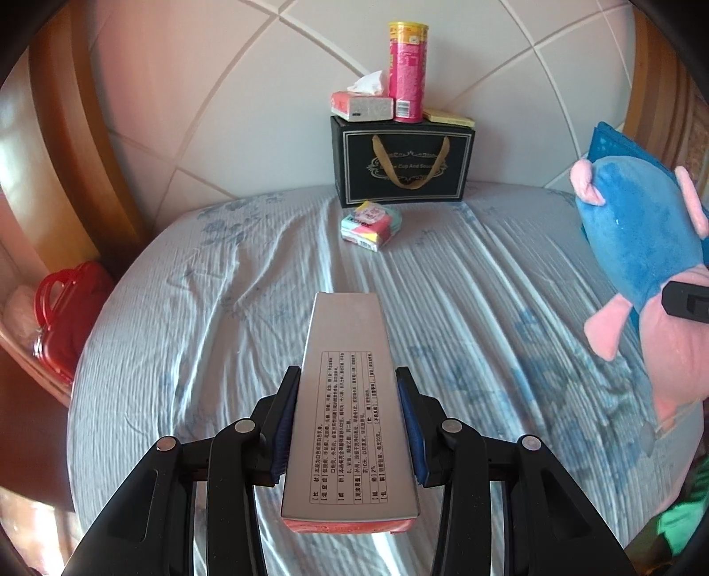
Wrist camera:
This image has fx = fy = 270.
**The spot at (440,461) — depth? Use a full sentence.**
The camera sees the spot at (440,461) at a depth of 6.6cm.

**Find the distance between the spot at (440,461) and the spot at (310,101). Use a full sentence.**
Taking depth into account, the spot at (440,461) and the spot at (310,101) are 62.8cm apart.

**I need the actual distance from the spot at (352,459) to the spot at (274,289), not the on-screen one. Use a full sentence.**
The estimated distance from the spot at (274,289) to the spot at (352,459) is 36.6cm.

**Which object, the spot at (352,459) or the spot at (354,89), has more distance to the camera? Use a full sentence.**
When the spot at (352,459) and the spot at (354,89) are compared by camera distance, the farther is the spot at (354,89).

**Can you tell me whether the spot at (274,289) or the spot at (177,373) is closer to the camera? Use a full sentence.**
Weighing the spot at (274,289) against the spot at (177,373) for camera distance, the nearer is the spot at (177,373).

